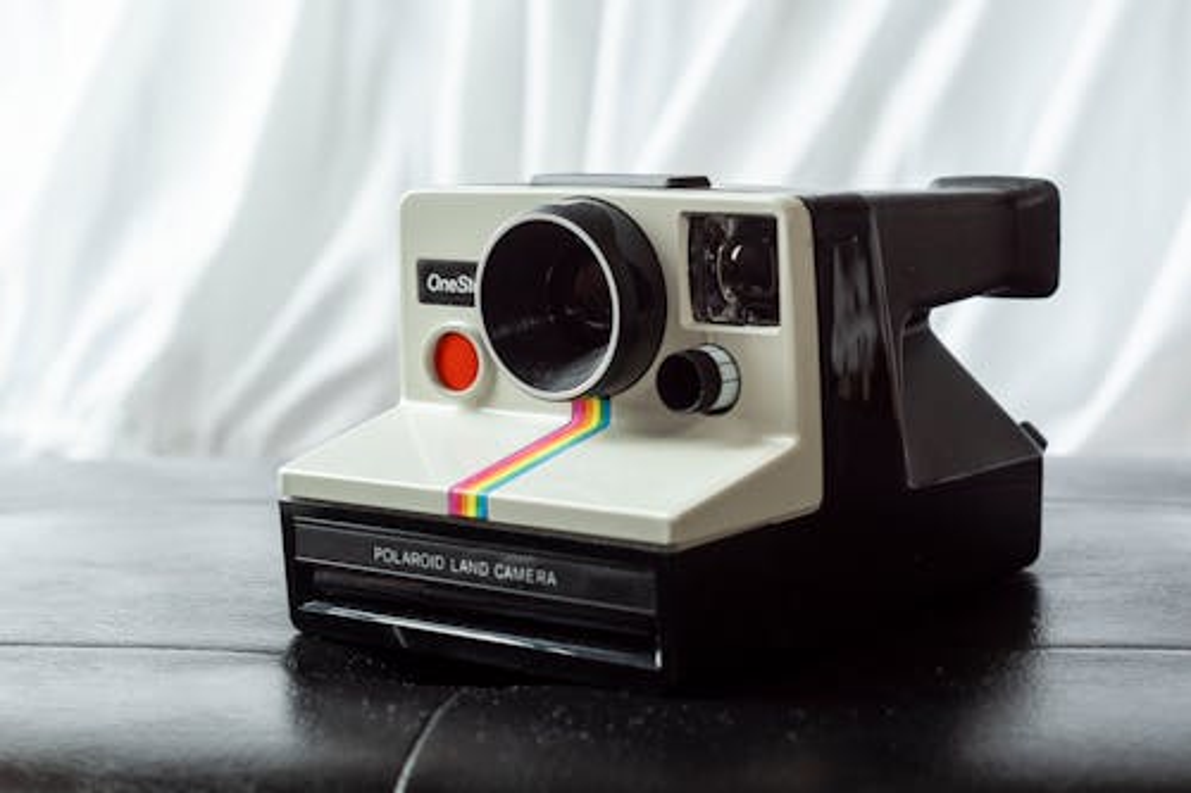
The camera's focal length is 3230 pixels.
- the instant camera at (675, 427) grip opening: 0.115 metres
- grip width for the small black knob: 0.018 metres
- lens-to-small black knob distance: 0.736 metres
